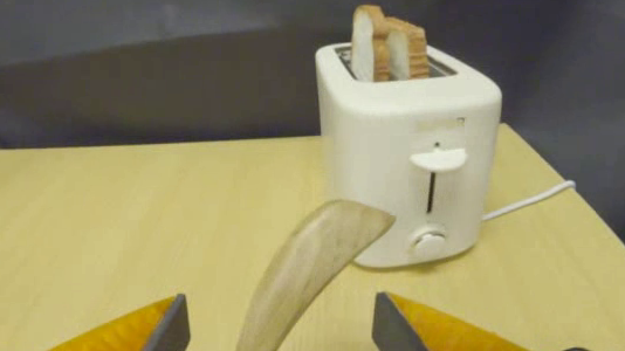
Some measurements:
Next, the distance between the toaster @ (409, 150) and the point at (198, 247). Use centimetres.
21.7 centimetres
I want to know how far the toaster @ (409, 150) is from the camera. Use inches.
10.0 inches
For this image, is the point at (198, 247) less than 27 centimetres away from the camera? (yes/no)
no
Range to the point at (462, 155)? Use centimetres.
25.4 centimetres
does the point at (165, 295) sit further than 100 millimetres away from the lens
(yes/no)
yes
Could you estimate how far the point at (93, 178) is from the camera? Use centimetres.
47.8 centimetres
